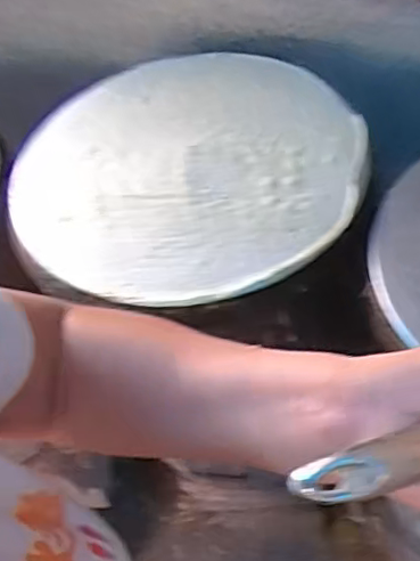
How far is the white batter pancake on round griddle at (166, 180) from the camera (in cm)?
75.6
